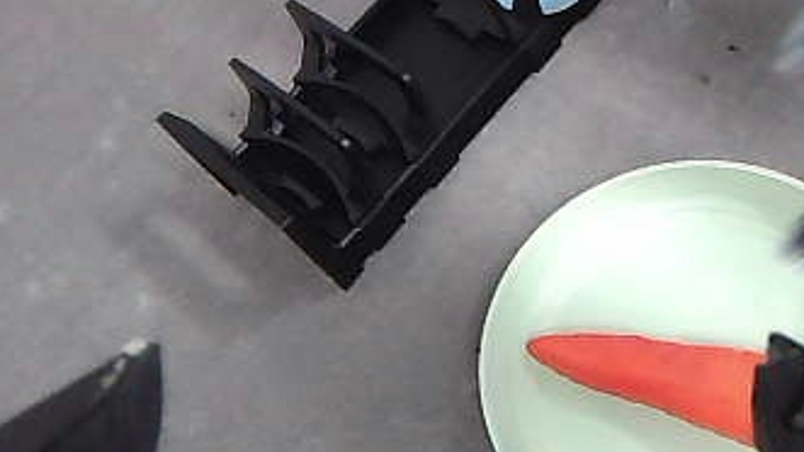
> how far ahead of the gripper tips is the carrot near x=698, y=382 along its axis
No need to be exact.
32 centimetres
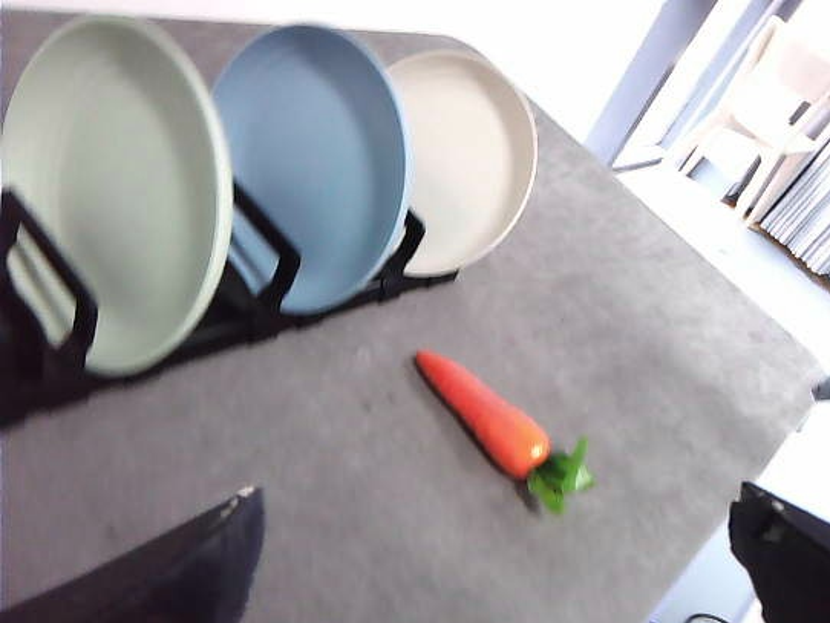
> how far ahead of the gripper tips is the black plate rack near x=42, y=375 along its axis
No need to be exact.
27 centimetres
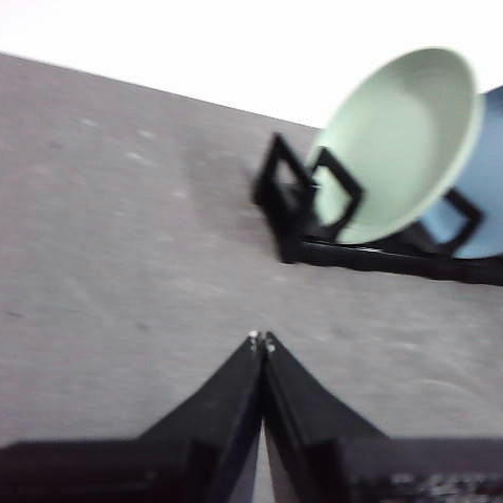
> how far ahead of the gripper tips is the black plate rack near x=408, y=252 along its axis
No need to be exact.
35 centimetres
